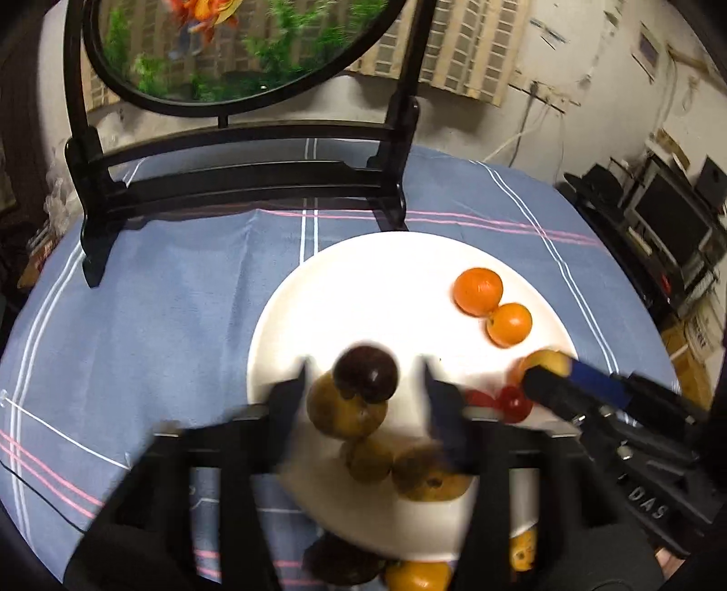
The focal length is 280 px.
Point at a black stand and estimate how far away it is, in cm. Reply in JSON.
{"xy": [375, 187], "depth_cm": 28.7}
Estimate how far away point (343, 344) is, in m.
0.197
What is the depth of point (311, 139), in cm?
41.1
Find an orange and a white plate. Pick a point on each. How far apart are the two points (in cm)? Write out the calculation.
Orange: at (478, 288), depth ≈ 21.5 cm
White plate: at (382, 288), depth ≈ 23.1 cm
Gap in the image plane ≈ 7.8 cm
Depth gap = 23.1 − 21.5 = 1.6 cm
Straight-line distance = √(gap in the image plane² + depth gap²) = √(7.8² + 1.6²) = 8.0 cm
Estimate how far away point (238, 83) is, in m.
0.174
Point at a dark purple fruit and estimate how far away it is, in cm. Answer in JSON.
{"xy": [380, 374], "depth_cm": 11.7}
